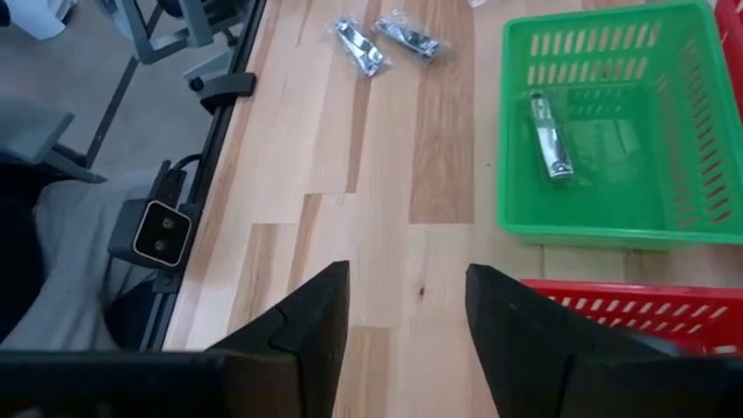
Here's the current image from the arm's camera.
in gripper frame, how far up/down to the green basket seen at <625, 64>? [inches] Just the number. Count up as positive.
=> 2.4
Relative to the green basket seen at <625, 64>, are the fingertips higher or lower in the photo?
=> lower
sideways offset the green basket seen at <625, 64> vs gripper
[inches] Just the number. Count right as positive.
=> 6.5
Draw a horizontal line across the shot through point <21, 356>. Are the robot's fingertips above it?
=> yes
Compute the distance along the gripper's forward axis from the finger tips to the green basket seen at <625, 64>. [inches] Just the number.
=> 7.1
